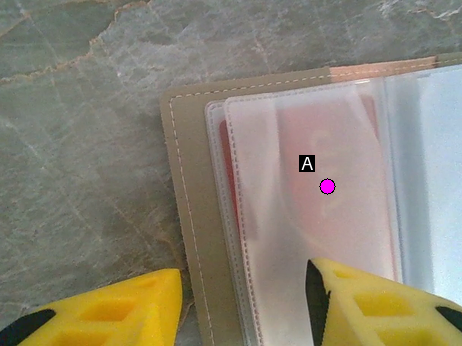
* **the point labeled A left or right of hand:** right
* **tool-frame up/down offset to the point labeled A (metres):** up by 0.018
